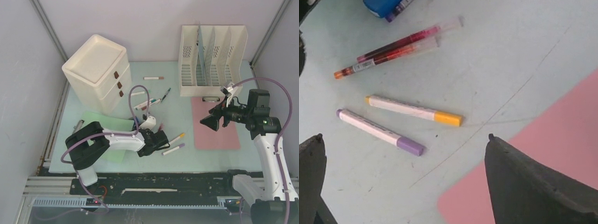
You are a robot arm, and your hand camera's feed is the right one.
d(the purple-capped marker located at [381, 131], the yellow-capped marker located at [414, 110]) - 1.9 inches
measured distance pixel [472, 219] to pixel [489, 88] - 5.8 inches
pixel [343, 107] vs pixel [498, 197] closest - pixel [498, 197]
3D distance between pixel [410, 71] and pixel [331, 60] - 4.6 inches
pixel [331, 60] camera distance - 17.6 inches
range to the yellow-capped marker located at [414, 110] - 15.6 inches
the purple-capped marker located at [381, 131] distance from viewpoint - 15.6 inches
